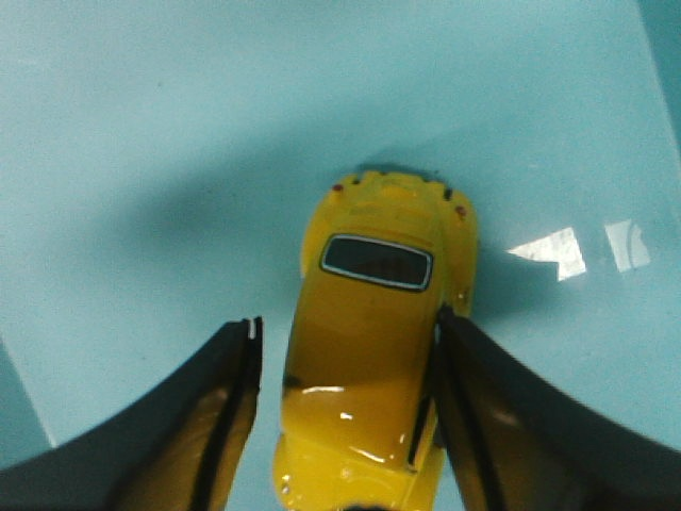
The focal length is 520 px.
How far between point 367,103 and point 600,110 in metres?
0.065

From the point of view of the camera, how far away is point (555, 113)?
148 mm

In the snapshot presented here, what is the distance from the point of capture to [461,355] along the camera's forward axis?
0.105 m

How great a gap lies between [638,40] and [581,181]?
0.040m

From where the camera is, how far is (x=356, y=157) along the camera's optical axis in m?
0.157

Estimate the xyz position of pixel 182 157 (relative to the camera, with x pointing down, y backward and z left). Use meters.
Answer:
(-0.023, -0.164, 0.050)

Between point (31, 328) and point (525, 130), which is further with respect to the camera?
point (31, 328)

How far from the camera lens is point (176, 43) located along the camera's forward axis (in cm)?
15.8

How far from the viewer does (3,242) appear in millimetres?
176

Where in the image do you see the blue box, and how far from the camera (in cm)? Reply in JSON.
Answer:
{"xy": [160, 128], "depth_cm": 16.3}

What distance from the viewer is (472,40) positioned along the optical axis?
0.147 meters

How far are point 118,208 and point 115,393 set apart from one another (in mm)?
64

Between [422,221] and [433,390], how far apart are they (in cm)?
4.2

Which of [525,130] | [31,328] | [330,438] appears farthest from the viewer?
[31,328]

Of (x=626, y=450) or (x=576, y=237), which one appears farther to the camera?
(x=576, y=237)

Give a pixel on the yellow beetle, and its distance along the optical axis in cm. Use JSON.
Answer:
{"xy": [367, 352], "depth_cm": 12.1}

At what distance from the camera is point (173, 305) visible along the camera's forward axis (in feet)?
0.566

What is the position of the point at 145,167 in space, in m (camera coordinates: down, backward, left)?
(-0.020, -0.166, 0.062)

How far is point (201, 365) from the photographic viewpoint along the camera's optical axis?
0.096m
